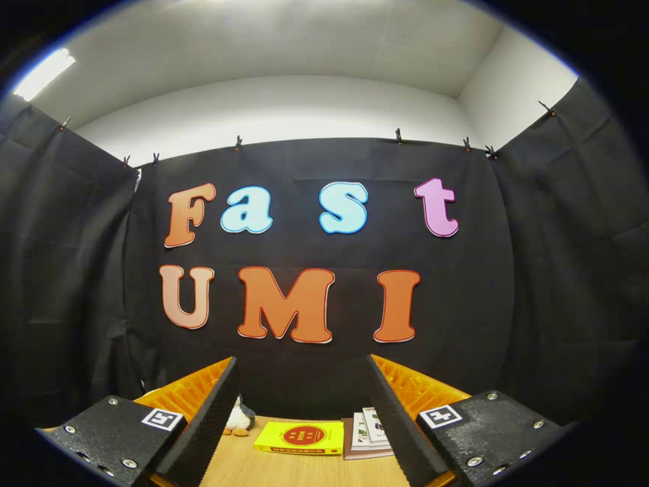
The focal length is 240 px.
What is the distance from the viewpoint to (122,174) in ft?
3.250

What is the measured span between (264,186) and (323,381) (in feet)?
3.028

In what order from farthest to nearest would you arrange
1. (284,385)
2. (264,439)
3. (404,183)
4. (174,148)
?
(174,148), (404,183), (284,385), (264,439)

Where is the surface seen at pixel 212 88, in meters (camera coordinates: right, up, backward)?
(-0.834, 1.449, -1.414)

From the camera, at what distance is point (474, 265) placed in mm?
853

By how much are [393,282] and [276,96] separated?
1496 millimetres

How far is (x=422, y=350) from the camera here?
78.0 centimetres

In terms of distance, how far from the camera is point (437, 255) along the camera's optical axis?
87.1 centimetres

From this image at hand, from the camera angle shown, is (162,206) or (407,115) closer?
(162,206)

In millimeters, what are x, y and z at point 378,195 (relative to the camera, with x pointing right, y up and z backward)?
(217, 218, -940)

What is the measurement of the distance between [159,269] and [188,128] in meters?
1.102

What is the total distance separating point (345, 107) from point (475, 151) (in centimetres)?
82.8

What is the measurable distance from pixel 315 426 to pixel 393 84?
2256 millimetres

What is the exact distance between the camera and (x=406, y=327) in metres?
0.806

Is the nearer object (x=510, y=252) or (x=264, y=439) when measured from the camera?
(x=264, y=439)

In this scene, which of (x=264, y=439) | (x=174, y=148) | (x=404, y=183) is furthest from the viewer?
(x=174, y=148)

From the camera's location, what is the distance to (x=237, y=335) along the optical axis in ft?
2.768

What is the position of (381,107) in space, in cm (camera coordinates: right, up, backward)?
(38.4, 101.0, -131.8)

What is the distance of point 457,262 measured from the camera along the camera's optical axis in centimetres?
86.0

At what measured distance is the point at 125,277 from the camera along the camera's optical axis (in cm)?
93.2

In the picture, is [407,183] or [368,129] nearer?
[407,183]

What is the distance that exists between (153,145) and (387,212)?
5.267ft

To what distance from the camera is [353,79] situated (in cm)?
140.5
